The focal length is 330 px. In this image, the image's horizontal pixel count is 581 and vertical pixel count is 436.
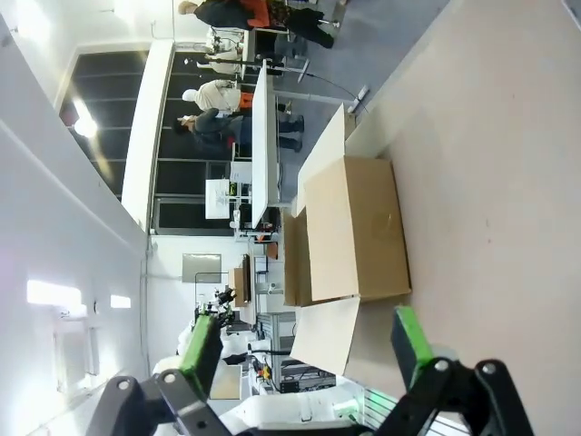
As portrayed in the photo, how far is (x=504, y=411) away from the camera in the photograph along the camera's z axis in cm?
7.0

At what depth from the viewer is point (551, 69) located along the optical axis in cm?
25.3

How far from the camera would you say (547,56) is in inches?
9.94

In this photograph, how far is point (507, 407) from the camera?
71 mm
